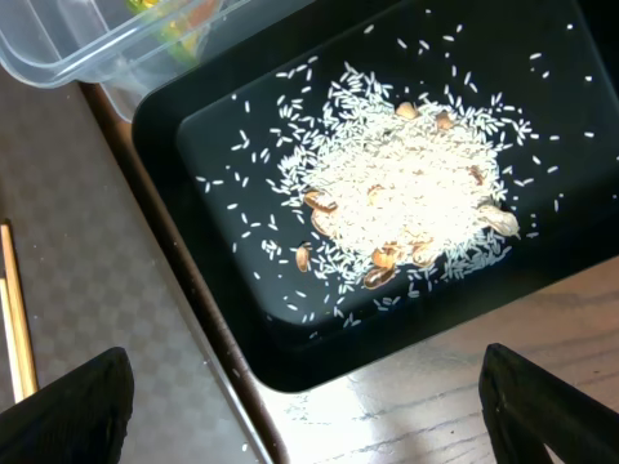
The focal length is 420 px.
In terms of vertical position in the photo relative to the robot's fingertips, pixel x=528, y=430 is further down.
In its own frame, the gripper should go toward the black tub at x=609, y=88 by 0.181 meters right and 0.046 meters up.
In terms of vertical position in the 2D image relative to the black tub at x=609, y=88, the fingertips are further down.
